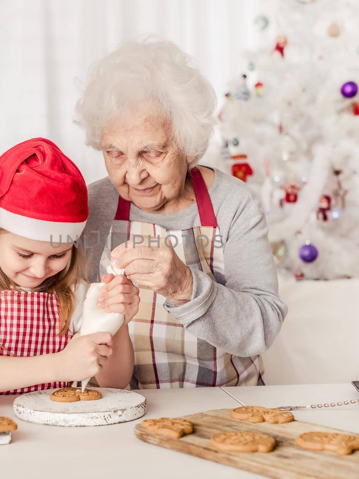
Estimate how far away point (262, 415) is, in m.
1.11
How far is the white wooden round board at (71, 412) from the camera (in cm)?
117.3
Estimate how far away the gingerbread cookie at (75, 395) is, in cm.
124.2
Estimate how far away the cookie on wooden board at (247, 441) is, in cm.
95.7
